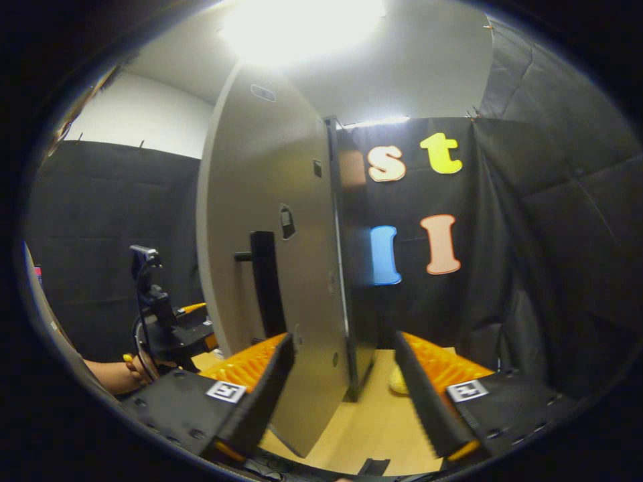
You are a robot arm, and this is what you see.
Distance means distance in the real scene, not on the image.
**Compute the norm of the vector from the spot at [380, 246] to the spot at [439, 368]. Reply in plain English.**
distance from the spot at [380, 246] to the spot at [439, 368] is roughly 864 mm

**What is the Euclidean distance between the spot at [333, 109] and the spot at [174, 256]? Reply in plain English.**
The actual distance between the spot at [333, 109] and the spot at [174, 256] is close to 1320 mm.

**Camera distance of the spot at [174, 256]? Reply in plain English.**
Along the camera's viewing axis, the spot at [174, 256] is 961 mm out.

**Depth to the spot at [475, 338], please. Reply in plain English.**
From the lens, the spot at [475, 338] is about 706 mm away.

**Checking: how far is the spot at [439, 368] from my camera right now? Reply in plain English.**
From the viewpoint of this photo, the spot at [439, 368] is 80 mm away.

